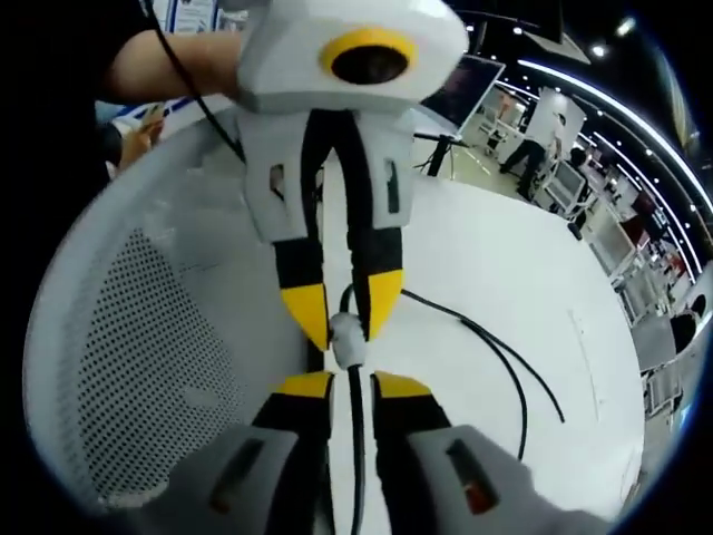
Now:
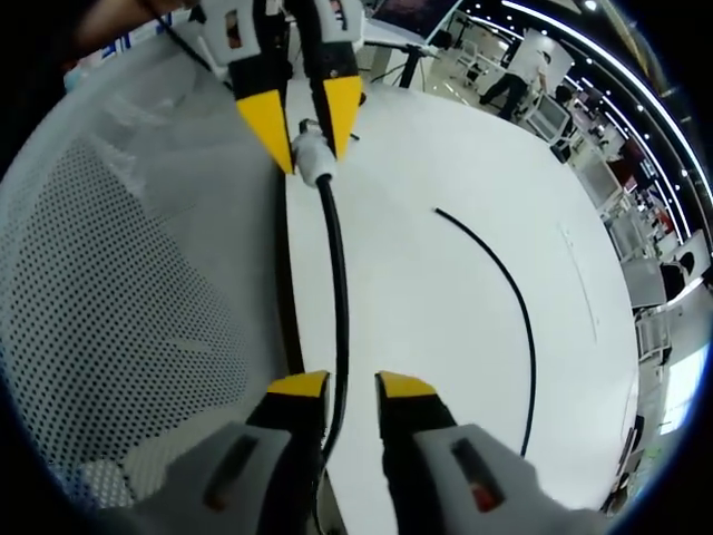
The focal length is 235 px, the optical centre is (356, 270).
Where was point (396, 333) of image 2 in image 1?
hidden
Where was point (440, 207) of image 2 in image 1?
[459, 312]
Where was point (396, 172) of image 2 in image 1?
[422, 276]
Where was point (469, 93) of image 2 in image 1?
[490, 161]
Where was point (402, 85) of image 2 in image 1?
[432, 171]
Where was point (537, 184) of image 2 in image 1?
[551, 271]
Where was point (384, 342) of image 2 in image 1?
hidden
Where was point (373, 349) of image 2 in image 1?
hidden
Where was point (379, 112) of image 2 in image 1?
[409, 204]
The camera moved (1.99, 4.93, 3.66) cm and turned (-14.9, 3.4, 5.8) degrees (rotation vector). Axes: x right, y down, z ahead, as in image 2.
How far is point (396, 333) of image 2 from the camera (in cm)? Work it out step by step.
Match in image 1: hidden, so can't triangulate
Depth ≈ 22.3 cm
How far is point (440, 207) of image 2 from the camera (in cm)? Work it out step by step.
Match in image 1: (459, 312)
Lens distortion: too large to triangulate
Depth ≈ 30.6 cm
